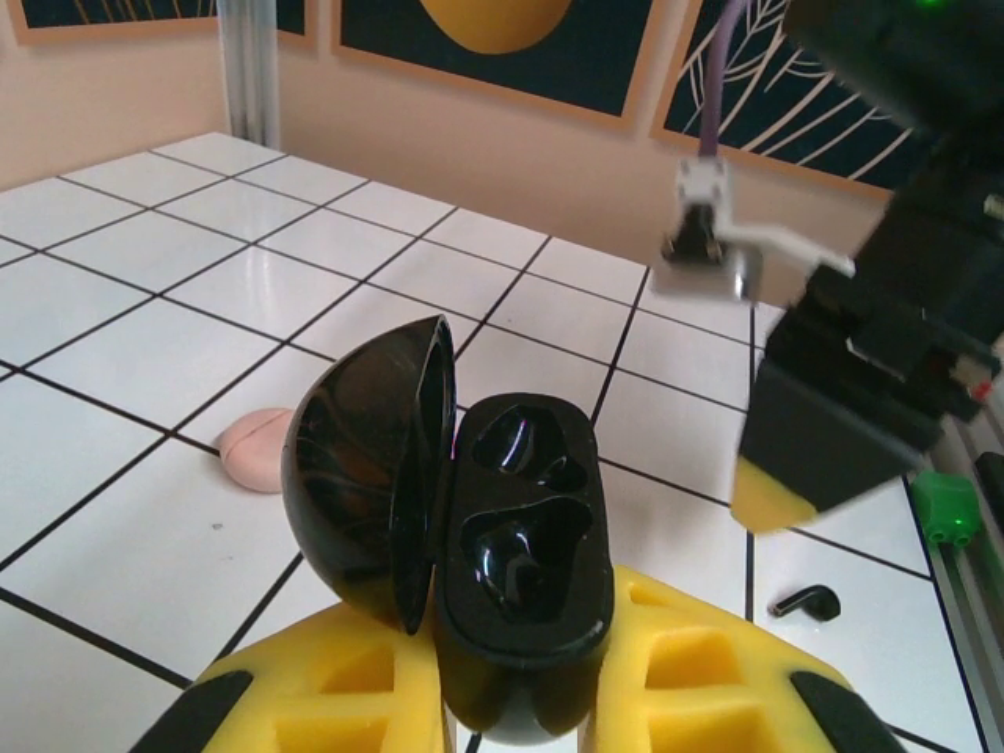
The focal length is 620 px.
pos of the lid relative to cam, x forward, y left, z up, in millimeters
67, 14, -6

